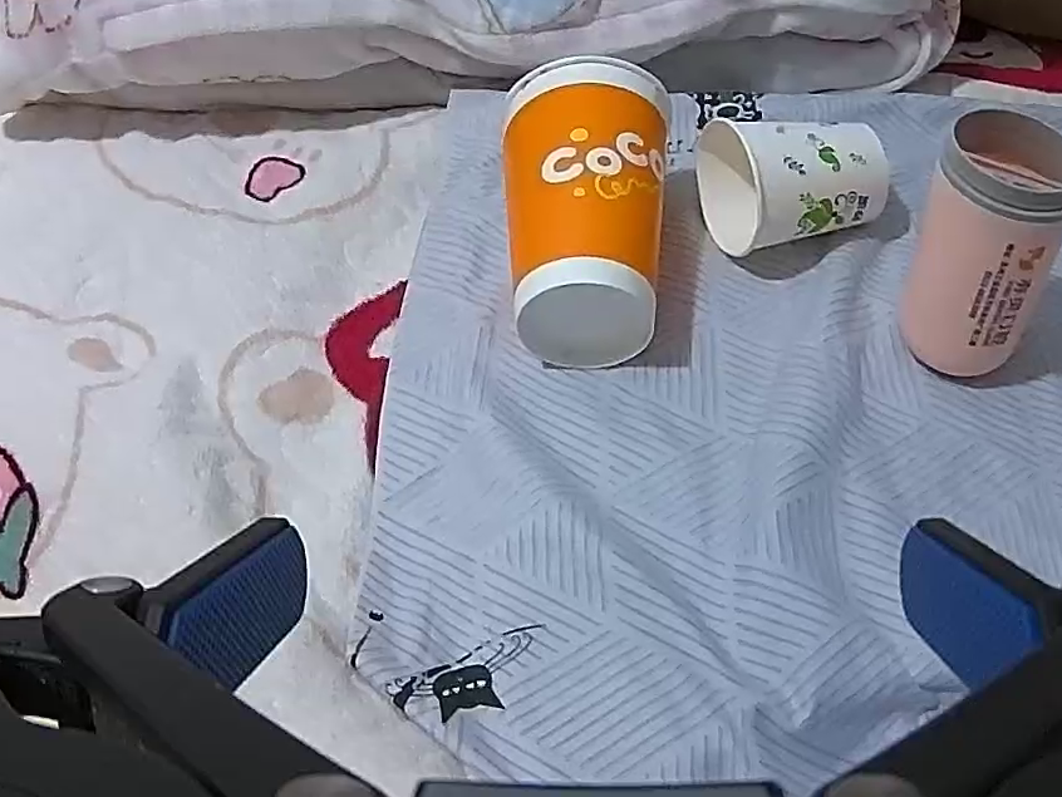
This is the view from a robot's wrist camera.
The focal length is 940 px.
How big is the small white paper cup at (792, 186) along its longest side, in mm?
97 millimeters.
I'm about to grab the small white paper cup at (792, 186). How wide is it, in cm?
5.7 centimeters.
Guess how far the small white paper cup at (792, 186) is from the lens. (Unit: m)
0.423 meters.
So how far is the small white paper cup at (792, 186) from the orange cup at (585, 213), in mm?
101 millimeters.
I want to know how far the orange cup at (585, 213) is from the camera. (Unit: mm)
391 millimeters.
